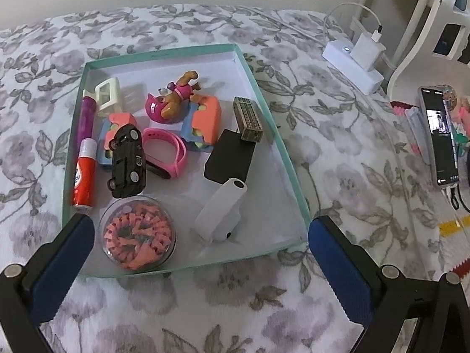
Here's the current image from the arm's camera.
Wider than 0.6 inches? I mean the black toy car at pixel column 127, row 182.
yes
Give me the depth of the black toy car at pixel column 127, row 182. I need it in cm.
22.7 centimetres
